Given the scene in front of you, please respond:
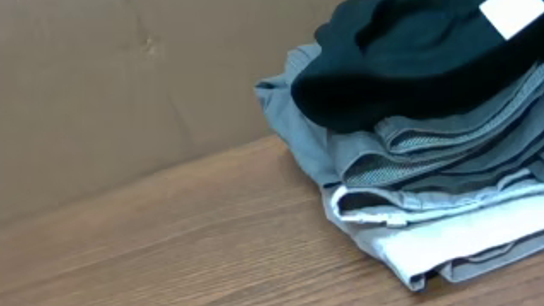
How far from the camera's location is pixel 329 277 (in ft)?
1.29

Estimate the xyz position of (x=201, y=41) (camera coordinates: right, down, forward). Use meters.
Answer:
(-0.077, -0.119, 0.593)

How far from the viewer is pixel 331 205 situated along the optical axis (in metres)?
0.37

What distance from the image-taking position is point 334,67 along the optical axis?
33.8 cm

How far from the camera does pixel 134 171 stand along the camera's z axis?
65.3 cm

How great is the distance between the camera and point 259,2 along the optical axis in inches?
22.89

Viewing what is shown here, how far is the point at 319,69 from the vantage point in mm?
343

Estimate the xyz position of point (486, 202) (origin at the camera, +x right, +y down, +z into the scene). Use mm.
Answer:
(135, 31, 365)

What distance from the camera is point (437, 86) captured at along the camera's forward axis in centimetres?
33.2

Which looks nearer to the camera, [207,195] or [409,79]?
[409,79]

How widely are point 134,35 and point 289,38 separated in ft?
0.55

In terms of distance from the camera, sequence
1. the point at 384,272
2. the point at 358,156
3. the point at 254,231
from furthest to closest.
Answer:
the point at 254,231, the point at 384,272, the point at 358,156

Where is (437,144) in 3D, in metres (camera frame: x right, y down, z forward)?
(0.101, -0.005, 0.355)

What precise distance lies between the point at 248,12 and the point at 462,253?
347 mm

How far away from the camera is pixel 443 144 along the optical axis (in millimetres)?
356

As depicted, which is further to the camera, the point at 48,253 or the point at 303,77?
the point at 48,253

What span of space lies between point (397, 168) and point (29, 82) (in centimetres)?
42.7

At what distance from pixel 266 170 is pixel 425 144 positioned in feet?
0.78

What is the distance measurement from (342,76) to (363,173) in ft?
0.22

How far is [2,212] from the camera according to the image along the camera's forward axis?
66.4cm

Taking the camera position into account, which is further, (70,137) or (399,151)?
(70,137)

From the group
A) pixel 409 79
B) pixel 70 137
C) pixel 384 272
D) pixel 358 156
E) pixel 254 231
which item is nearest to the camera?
pixel 409 79

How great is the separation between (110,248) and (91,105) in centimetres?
17.6
